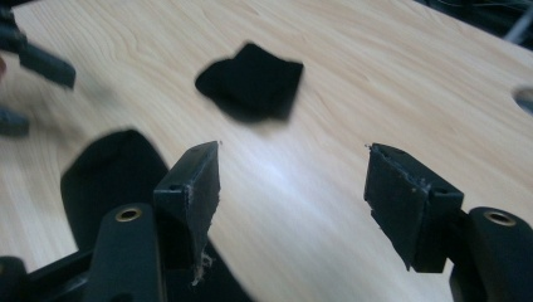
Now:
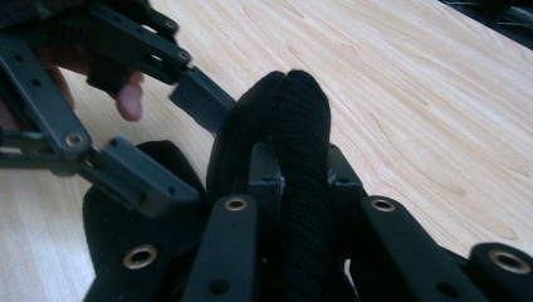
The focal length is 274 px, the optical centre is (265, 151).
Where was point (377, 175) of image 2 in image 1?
[319, 143]
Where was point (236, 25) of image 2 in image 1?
[197, 27]
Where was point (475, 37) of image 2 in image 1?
[417, 17]
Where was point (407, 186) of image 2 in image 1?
[344, 149]
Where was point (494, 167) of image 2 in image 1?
[424, 127]
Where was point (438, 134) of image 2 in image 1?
[375, 103]
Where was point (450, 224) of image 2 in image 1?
hidden
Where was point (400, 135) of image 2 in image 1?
[340, 107]
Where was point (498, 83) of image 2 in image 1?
[434, 56]
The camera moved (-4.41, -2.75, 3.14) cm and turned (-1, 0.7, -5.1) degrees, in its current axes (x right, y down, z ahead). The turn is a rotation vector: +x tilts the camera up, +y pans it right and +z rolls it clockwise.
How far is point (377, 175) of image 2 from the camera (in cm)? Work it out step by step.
In image 1: (319, 143)
Lens distortion: small
Corrected for the turn = (319, 143) rotated by (1, -0.7, 5.1) degrees = (316, 143)
Shift in x = 316 − 377 = -61 px
Pixels from centre = 316 − 265 = 51 px
Depth = (focal length × move right − pixels from centre × move ahead) / shift = (274 × (-4.41) − 51 × 3.14) / (-61) = (-1208.34 − 160.14) / (-61) = -1368.48 / (-61) = 22.4 cm
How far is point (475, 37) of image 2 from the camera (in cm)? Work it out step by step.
In image 1: (417, 17)
Lens distortion: small
Corrected for the turn = (417, 17) rotated by (1, -0.7, 5.1) degrees = (425, 26)
Shift in x = 425 − 475 = -50 px
Pixels from centre = 425 − 265 = 160 px
Depth = (focal length × move right − pixels from centre × move ahead) / shift = (274 × (-4.41) − 160 × 3.14) / (-50) = (-1208.34 − 502.4) / (-50) = -1710.74 / (-50) = 34.2 cm
